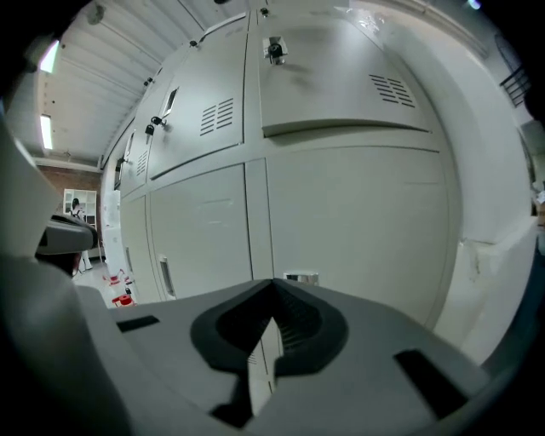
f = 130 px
**How far from the surface at 302,159 is the surface at 329,196?
(a) 6 inches
(b) 11 inches
(c) 2 inches
(d) 4 inches**
(c) 2 inches

**The surface at 220,270 or the surface at 302,159, farther from camera?
(a) the surface at 302,159
(b) the surface at 220,270**
(b) the surface at 220,270

**Camera distance of the surface at 299,225?
(a) 10 inches
(b) 6 inches
(c) 29 inches
(d) 17 inches**
(b) 6 inches

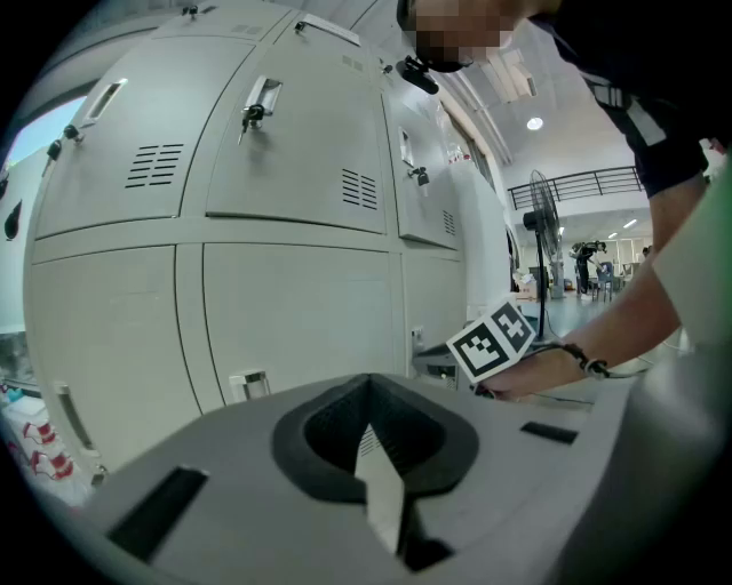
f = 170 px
**How far from the surface at 507,325 is the surface at 267,330?
(a) 22 inches
(b) 5 inches
(c) 10 inches**
(c) 10 inches

**The surface at 279,323 or the surface at 331,405, farther from camera?
(a) the surface at 331,405
(b) the surface at 279,323**
(b) the surface at 279,323

**Camera distance of the surface at 507,325?
(a) 6 inches
(b) 10 inches
(c) 17 inches**
(a) 6 inches

